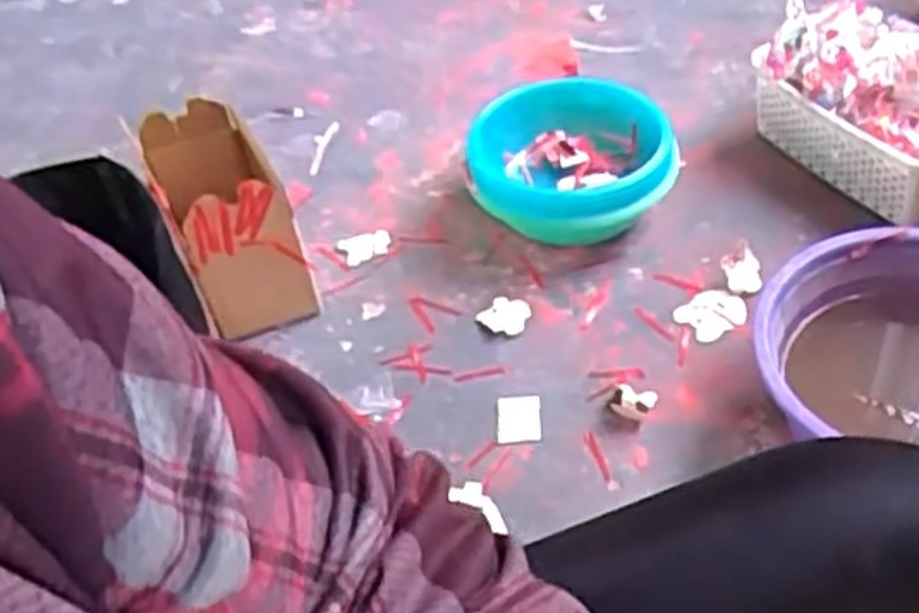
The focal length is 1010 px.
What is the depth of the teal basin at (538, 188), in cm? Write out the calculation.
Endpoints: (464, 161), (680, 161)
Real size ≈ 24.7 cm
Size in pixels = 680 - 464 = 216 px
Depth = focal length * real size / size in pixels = 1010 * 24.7 / 216 = 115.5 cm
